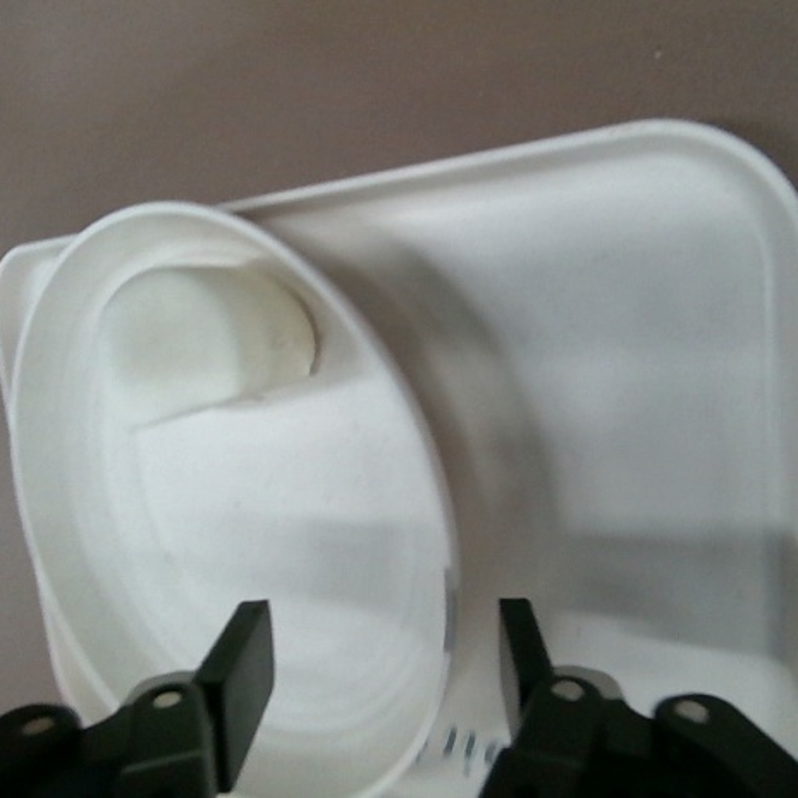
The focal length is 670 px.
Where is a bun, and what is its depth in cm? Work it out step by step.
Location: (208, 334)
Endpoints: (108, 359), (301, 305)
Span in the image = sqrt((301 - 108)^2 + (359 - 305)^2) = 200 px
Actual span ≈ 5.7 cm
Distance from the camera = focal length * actual span / span in the image = 670 * 5.7 / 200 = 19.1 cm
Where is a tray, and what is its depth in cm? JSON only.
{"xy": [647, 368], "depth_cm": 15.9}
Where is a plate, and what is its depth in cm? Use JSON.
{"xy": [269, 542], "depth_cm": 23.7}
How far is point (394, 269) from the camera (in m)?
0.192
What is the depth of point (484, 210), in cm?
17.4
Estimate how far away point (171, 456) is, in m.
0.259
